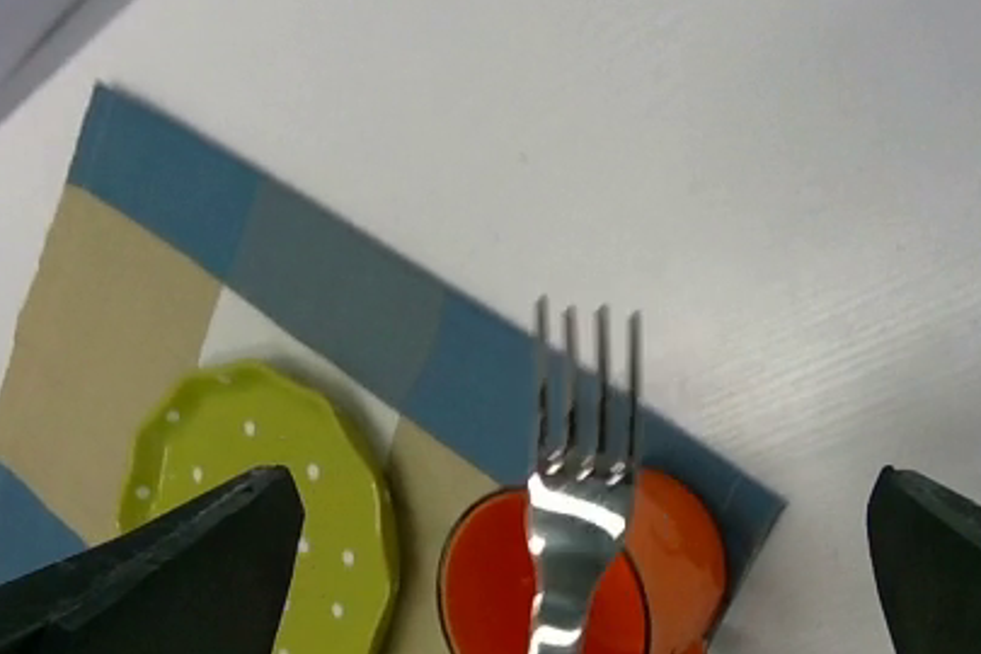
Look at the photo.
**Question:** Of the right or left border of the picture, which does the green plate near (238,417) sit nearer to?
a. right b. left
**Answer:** b

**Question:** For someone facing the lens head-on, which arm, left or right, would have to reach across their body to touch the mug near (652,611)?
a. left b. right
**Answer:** b

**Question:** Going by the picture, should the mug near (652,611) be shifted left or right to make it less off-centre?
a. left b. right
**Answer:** a

